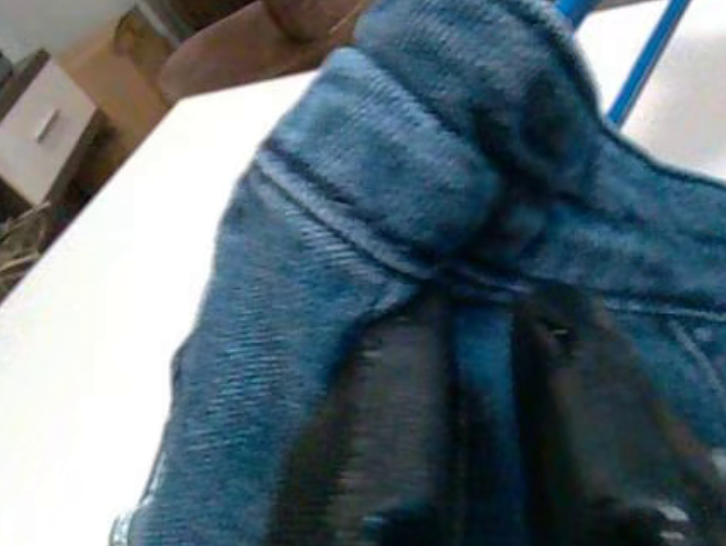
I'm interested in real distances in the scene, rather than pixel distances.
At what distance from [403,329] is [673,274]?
59 millimetres

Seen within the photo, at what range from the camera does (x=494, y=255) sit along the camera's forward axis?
0.331ft

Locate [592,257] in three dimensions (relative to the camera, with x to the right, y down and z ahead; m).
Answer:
(0.037, -0.002, 0.109)

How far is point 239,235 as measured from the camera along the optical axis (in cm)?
9.4

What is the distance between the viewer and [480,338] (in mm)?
98

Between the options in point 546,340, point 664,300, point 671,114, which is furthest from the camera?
point 671,114

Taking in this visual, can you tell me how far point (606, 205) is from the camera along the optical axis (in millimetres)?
110

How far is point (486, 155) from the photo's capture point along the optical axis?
0.298ft

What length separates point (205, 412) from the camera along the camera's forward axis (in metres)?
0.090

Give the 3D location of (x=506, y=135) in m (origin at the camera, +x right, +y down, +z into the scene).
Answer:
(0.019, -0.018, 0.089)

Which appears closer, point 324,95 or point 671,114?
point 324,95

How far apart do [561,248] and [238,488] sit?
0.193ft

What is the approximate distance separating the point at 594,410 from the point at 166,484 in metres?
0.055

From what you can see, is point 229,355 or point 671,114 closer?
point 229,355

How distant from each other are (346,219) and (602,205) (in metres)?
0.047

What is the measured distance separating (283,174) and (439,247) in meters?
0.022

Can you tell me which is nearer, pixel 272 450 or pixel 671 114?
pixel 272 450

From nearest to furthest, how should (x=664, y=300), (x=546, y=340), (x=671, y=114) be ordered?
(x=546, y=340)
(x=664, y=300)
(x=671, y=114)

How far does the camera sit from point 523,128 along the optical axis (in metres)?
0.090

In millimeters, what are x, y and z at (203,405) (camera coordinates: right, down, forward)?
(-20, 17, 90)

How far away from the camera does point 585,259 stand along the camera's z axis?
0.109 meters

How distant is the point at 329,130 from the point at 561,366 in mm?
41

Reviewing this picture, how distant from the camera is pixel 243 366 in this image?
0.290 ft
